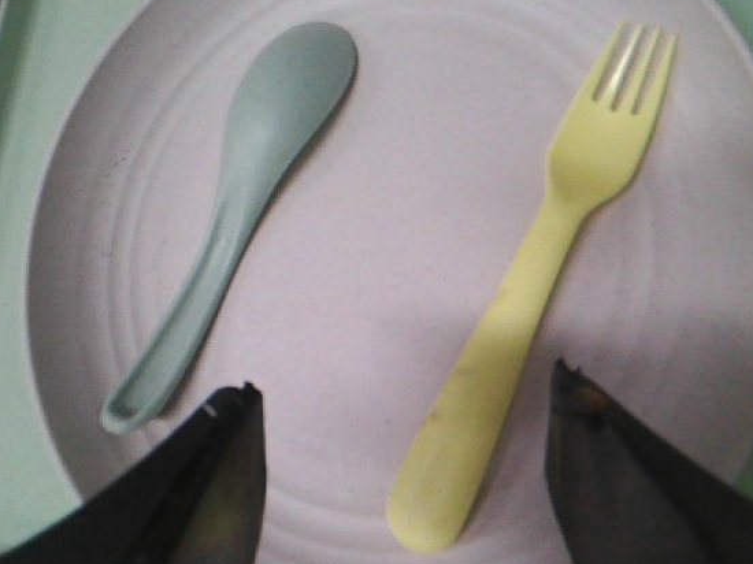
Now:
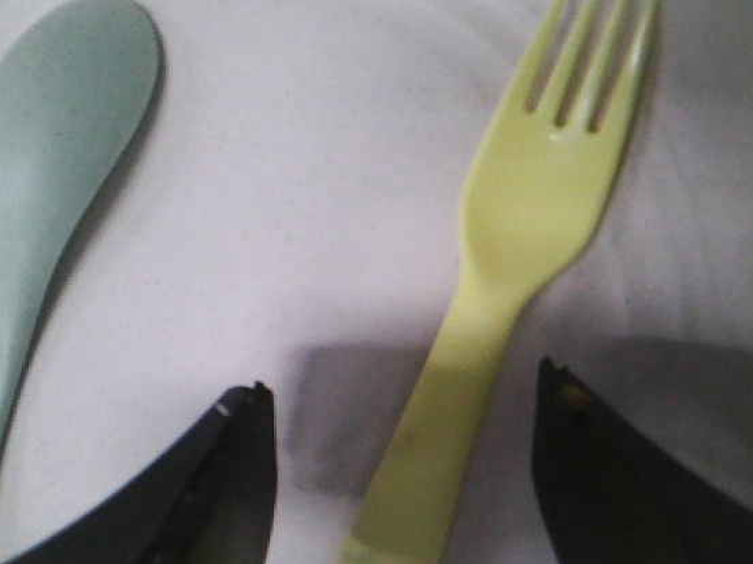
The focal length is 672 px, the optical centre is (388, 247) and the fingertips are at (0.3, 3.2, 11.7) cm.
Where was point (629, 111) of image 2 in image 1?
[658, 101]
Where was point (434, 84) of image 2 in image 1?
[533, 85]
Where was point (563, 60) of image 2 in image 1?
[617, 70]
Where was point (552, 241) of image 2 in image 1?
[605, 180]
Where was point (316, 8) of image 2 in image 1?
[459, 36]
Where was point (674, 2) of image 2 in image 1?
[688, 37]
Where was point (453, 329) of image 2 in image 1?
[537, 227]
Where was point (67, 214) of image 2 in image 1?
[290, 150]
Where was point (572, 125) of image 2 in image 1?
[622, 109]
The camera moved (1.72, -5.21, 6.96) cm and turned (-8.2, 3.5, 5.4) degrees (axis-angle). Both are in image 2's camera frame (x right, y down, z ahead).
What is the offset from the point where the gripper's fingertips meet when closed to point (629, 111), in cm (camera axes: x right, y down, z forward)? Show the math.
Same point in image 1: (658, 101)
Lens distortion: small
With the camera's turn undone = (658, 101) rotated by (8.2, -3.5, -5.4) degrees = (603, -23)
Shift in y = -23 - 111 = -134 px
Pixels from centre = -23 - 247 = -270 px
Depth = (focal length * move down - pixels from centre * move ahead) / shift = (672 * (-5.21) - (-270) * 6.96) / (-134) = (-3501.12 - (-1879.2)) / (-134) = -1621.92 / (-134) = 12.1 cm
Right of the camera = (x - centre x) * depth / focal length = (629 - 388) * 12.1 / 672 = 4.3 cm
Down from the camera = (y - centre y) * depth / focal length = (111 - 247) * 12.1 / 672 = -2.4 cm
From the fingertips = (right, down, depth) - fingertips = (4.3, -2.4, 12.1) - (0.3, 3.2, 11.7) = (4.0, -5.6, 0.4) cm
Would closing now pinch that exact spot? no
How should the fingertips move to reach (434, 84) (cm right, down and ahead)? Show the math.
Same point in image 1: (533, 85)
Lens distortion: small
With the camera's turn undone = (533, 85) rotated by (8.2, -3.5, -5.4) degrees = (475, -30)
Shift in y = -30 - 84 = -114 px
Pixels from centre = -30 - 247 = -277 px
Depth = (focal length * move down - pixels from centre * move ahead) / shift = (672 * (-5.21) - (-277) * 6.96) / (-114) = (-3501.12 - (-1927.92)) / (-114) = -1573.2 / (-114) = 13.8 cm
Right of the camera = (x - centre x) * depth / focal length = (434 - 388) * 13.8 / 672 = 0.9 cm
Down from the camera = (y - centre y) * depth / focal length = (84 - 247) * 13.8 / 672 = -3.3 cm
From the fingertips = (right, down, depth) - fingertips = (0.9, -3.3, 13.8) - (0.3, 3.2, 11.7) = (0.6, -6.5, 2.1) cm
Would closing now pinch that exact spot? no
